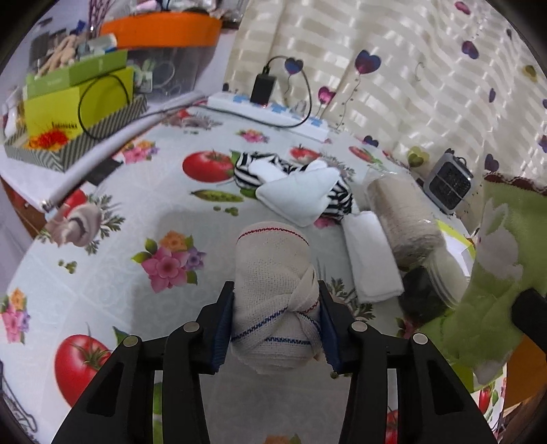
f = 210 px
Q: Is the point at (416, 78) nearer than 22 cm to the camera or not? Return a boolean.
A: false
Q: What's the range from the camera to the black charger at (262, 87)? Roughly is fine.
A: 35 cm
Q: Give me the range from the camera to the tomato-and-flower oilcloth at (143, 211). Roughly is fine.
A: 17 cm
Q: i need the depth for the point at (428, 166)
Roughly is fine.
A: 48 cm
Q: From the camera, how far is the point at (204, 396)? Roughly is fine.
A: 10 cm
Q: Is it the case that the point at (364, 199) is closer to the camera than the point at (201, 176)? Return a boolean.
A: false
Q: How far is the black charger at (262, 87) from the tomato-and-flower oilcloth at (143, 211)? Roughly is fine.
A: 33 cm
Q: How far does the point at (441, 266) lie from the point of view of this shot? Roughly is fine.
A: 15 cm
